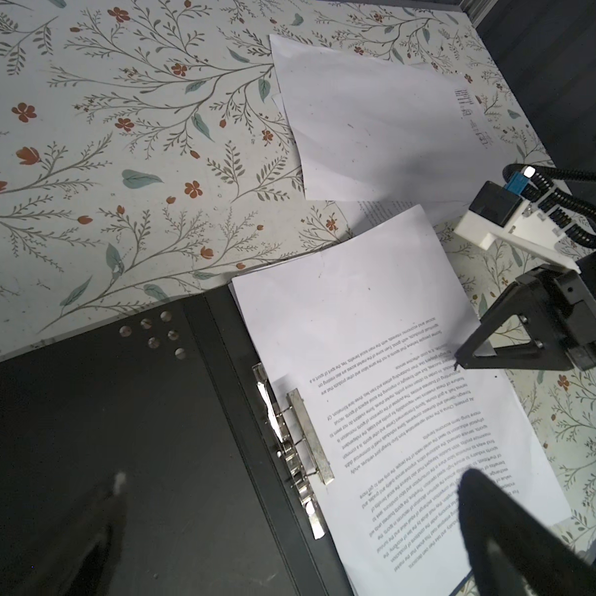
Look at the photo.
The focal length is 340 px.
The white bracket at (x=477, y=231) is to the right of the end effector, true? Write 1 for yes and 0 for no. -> 1
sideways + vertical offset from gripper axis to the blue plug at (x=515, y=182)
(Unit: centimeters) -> 18.3 cm to the right, 4.5 cm up
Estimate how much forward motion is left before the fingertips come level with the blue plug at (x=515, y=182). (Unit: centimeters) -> 21.8 cm
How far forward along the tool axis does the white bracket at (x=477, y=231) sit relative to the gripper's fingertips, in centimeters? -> 20.6 cm
